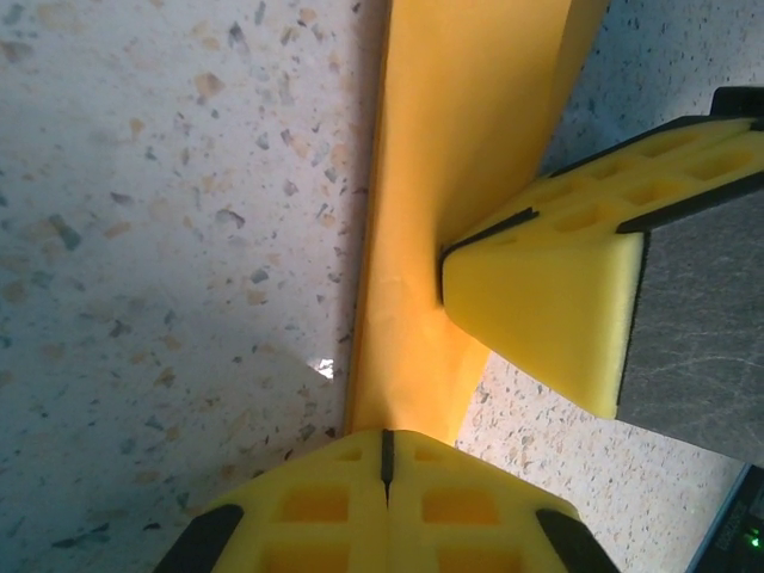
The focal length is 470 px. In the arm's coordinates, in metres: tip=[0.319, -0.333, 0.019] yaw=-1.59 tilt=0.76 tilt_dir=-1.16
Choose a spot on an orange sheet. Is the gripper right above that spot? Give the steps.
Orange sheet: at (479, 72)
Spot straight below the gripper: (366, 443)
Gap right in the image ≈ 0.027 m
Gap up in the image ≈ 0.077 m
Image right, in the arm's axes = (cos(yaw), sin(yaw)) = (cos(-1.59), sin(-1.59)) = (-0.019, -1.000)
Image up, in the arm's axes = (-sin(yaw), cos(yaw)) = (1.000, -0.019)
Move = gap right × image right + gap up × image up = 0.027 × (-0.019, -1.000) + 0.077 × (1.000, -0.019) = (0.076, -0.028) m
Target = tip + move = (0.319, -0.333) + (0.076, -0.028) = (0.395, -0.361) m
Length of the move = √(0.076² + (-0.028)²) = 0.081 m
Lined up (within 0.02 m)? 0.081 ≥ 0.02, so no
